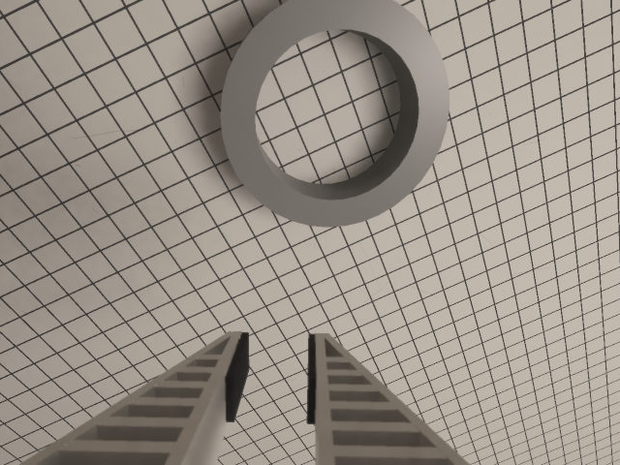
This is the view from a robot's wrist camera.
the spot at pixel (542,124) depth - 23 cm
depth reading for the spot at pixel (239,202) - 22 cm
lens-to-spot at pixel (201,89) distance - 19 cm
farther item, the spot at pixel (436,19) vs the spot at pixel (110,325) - the spot at pixel (110,325)
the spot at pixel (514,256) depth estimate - 27 cm
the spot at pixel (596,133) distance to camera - 24 cm
